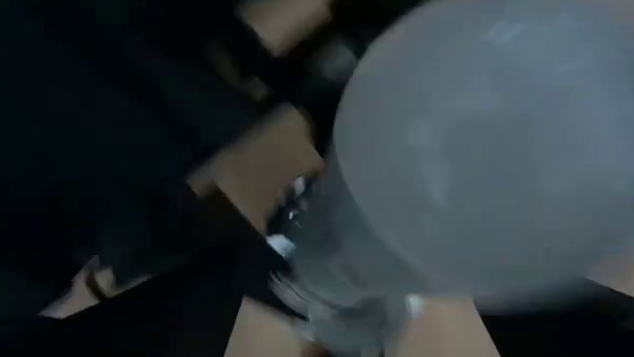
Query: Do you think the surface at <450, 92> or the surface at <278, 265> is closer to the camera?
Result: surface at <450, 92>
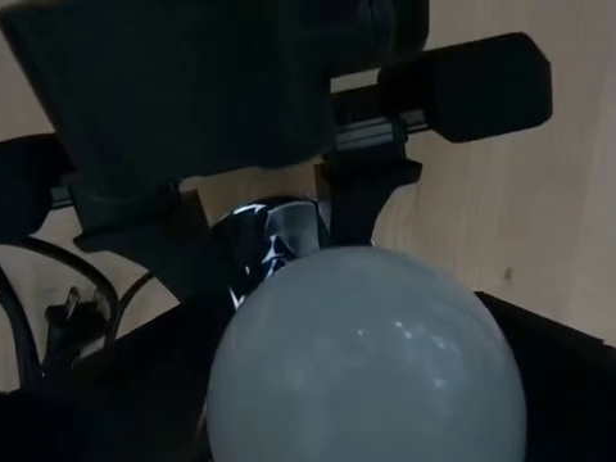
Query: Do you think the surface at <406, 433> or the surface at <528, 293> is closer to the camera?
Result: surface at <406, 433>
